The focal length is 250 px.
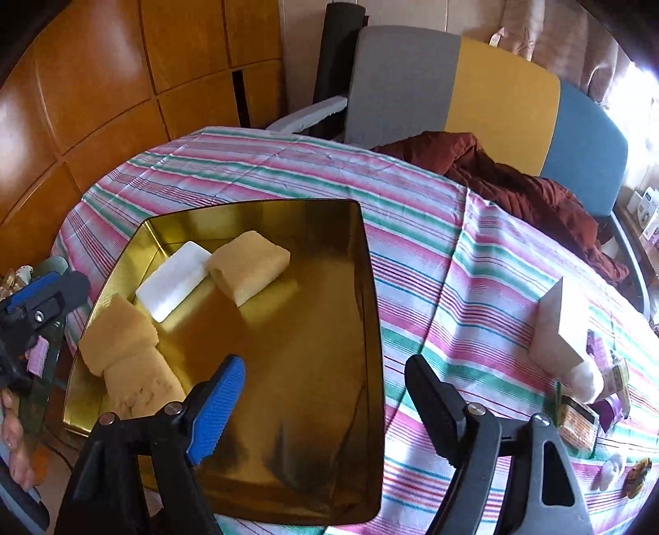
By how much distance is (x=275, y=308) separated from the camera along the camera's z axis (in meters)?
0.242

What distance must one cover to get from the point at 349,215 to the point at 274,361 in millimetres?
165

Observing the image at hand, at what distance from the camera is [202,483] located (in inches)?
5.63

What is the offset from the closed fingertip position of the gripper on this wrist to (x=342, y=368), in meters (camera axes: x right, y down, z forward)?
(0.015, 0.032, 0.077)

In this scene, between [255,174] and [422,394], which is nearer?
[422,394]

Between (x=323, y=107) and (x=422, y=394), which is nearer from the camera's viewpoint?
(x=422, y=394)

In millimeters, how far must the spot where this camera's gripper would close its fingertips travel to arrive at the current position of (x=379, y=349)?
46

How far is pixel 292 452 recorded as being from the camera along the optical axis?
0.166 metres

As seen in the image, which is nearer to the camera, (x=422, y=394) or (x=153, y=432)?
(x=153, y=432)

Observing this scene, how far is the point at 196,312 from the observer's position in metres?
0.240

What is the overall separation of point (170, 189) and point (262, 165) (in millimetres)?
189

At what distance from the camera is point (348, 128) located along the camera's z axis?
85.2cm

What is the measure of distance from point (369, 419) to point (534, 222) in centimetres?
49.5

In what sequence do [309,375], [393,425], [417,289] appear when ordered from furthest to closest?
[417,289]
[309,375]
[393,425]

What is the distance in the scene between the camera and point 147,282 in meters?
0.240

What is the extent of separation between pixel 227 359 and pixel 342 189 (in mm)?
310

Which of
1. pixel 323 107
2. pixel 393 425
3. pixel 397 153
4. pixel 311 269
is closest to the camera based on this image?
pixel 393 425

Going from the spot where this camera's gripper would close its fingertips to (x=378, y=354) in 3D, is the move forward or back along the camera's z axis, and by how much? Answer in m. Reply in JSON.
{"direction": "forward", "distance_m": 0.031}

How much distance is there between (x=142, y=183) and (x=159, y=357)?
1.583 ft

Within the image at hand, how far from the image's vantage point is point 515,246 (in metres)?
0.285

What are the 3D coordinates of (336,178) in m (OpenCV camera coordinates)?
(0.019, -0.171, 0.370)

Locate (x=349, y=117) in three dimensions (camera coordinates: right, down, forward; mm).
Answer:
(97, -663, 822)

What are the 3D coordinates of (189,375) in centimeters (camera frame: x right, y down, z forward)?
(-12.6, 8.2, 20.2)

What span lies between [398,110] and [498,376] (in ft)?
2.937

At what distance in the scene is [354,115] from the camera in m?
0.806

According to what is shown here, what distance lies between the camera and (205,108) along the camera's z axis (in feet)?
2.466

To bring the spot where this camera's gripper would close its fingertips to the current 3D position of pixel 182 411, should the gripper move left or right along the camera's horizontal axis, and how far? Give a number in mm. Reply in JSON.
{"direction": "left", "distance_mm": 50}
